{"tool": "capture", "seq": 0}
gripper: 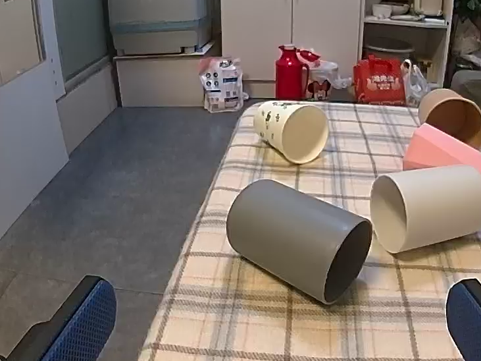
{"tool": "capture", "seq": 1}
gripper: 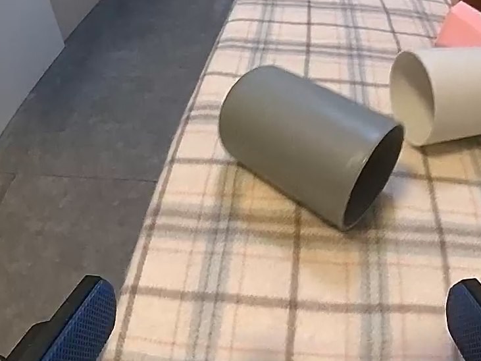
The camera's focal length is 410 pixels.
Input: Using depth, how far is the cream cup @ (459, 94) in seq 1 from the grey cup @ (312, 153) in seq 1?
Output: 0.121 meters.
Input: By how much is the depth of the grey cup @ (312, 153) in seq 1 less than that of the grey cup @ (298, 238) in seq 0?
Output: 0.070 meters.
